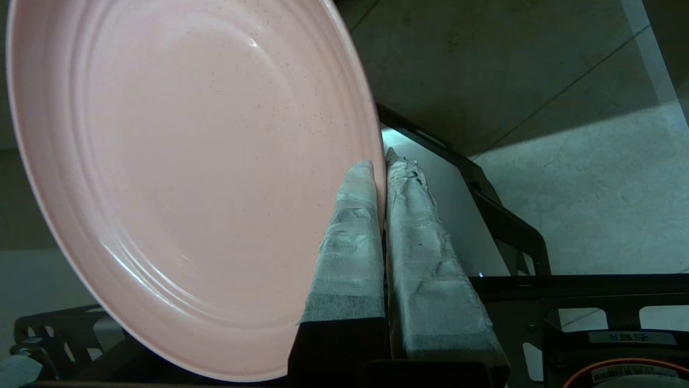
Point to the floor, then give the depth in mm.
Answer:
(560, 153), 610 mm

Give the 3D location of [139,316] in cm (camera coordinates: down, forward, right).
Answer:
(6.3, 19.4, -10.5)

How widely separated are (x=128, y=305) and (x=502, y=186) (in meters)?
0.61

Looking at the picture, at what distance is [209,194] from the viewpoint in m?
0.19

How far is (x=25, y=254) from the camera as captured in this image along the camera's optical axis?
34.91 inches

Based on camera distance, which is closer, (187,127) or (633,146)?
(187,127)

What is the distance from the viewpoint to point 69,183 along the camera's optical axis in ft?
0.64

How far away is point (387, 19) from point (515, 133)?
0.31 metres

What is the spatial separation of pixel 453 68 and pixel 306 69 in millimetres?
564

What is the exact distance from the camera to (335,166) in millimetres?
159

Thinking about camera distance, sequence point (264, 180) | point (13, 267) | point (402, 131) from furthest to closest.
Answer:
point (13, 267)
point (402, 131)
point (264, 180)

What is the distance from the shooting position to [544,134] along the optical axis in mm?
612

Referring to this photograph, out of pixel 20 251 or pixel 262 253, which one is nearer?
pixel 262 253

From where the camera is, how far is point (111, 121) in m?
0.19

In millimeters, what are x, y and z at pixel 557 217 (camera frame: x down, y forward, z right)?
(40, 635, 363)

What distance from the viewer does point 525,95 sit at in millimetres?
611

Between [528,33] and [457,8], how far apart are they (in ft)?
0.40

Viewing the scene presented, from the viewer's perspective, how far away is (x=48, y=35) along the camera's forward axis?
0.553ft
